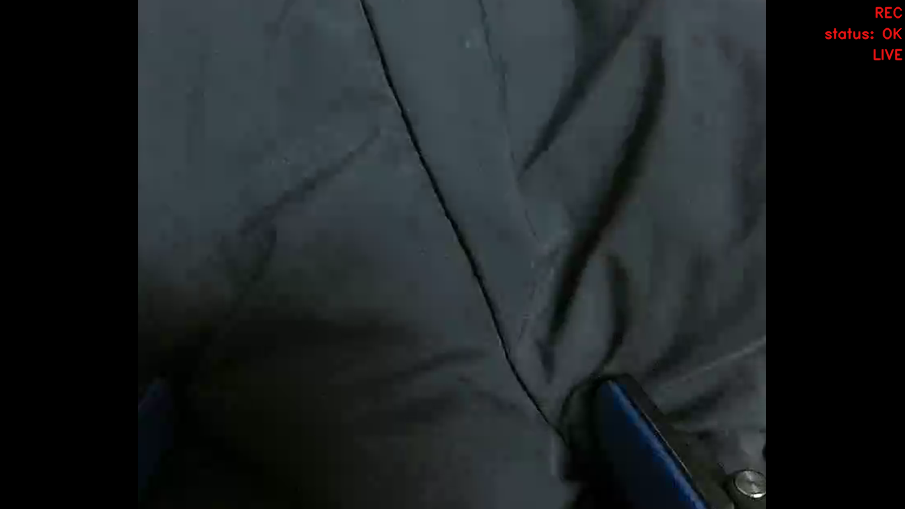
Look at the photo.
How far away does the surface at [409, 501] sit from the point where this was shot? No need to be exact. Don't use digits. eight centimetres
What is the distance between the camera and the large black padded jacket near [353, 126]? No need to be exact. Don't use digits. ten centimetres
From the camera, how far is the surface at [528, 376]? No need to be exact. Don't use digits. ten centimetres
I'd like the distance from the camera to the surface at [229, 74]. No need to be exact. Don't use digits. nine centimetres
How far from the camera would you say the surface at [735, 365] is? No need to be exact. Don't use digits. ten centimetres
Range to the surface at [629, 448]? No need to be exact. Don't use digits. nine centimetres
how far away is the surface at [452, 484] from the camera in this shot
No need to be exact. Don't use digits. nine centimetres
